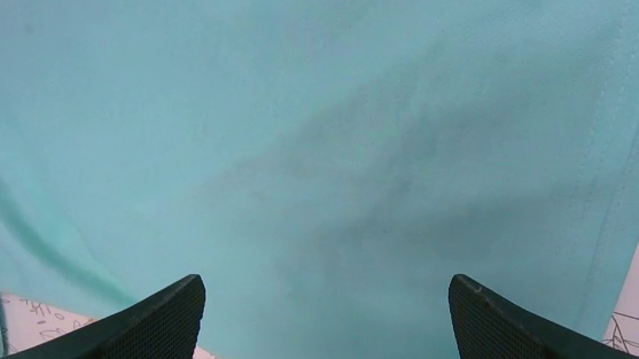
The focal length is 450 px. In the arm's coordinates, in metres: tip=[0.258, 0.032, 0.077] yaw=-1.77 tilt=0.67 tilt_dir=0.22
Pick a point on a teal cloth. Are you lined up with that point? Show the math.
Teal cloth: at (327, 130)
Going straight down, the gripper lands at: (372, 231)
Gap right in the image ≈ -0.021 m
Gap up in the image ≈ 0.046 m
Image right, in the arm's axes = (cos(yaw), sin(yaw)) = (cos(-1.77), sin(-1.77)) = (-0.198, -0.980)
Image up, in the arm's axes = (-sin(yaw), cos(yaw)) = (0.980, -0.198)
Move = gap right * image right + gap up * image up = -0.021 * (-0.198, -0.980) + 0.046 * (0.980, -0.198) = (0.049, 0.011) m
Target = tip + move = (0.258, 0.032) + (0.049, 0.011) = (0.307, 0.043) m
Length of the move = sqrt(0.049^2 + 0.011^2) = 0.050 m
Lined up (within 0.02 m)? 0.050 >= 0.02, so no
